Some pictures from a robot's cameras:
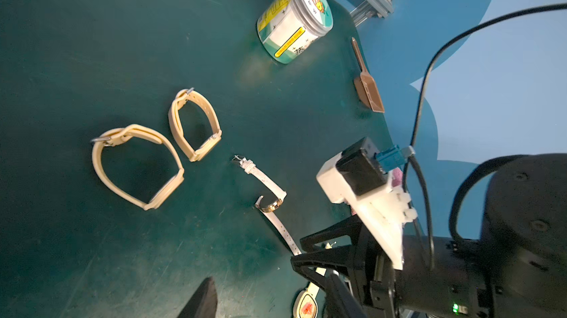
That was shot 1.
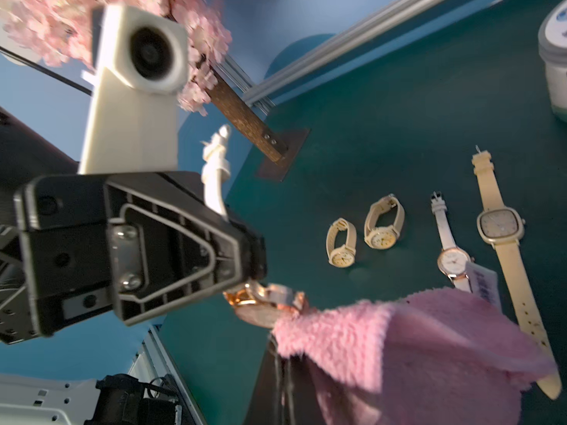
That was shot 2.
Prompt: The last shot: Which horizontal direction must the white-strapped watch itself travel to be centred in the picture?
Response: left

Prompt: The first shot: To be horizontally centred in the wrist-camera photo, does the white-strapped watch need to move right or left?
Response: right

